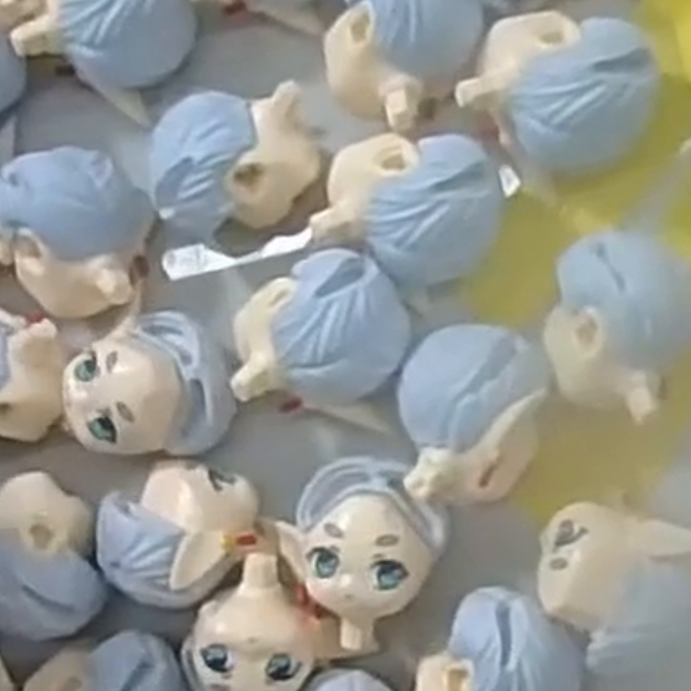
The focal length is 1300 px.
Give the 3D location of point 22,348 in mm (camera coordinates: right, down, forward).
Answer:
(-53, 0, 210)

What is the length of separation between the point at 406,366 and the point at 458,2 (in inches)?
2.23

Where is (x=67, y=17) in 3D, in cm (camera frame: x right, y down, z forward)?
(-4.5, -5.3, 20.9)

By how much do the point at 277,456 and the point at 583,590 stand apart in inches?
2.20

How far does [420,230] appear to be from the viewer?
0.655 feet

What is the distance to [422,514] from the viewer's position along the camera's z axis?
8.13 inches

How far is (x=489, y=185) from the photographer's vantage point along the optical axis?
0.20 meters

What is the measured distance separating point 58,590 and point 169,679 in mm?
23

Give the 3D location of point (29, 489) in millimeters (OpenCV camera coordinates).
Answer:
(-53, 24, 212)

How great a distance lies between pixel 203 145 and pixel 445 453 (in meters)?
0.06

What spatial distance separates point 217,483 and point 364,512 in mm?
26

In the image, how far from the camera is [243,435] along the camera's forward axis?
22.0 centimetres

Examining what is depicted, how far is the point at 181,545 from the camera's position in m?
0.20

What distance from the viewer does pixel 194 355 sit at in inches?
8.21

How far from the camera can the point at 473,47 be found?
0.21 m

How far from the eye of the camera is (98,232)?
0.21 metres

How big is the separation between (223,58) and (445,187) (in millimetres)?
53

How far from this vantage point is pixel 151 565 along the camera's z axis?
203 millimetres
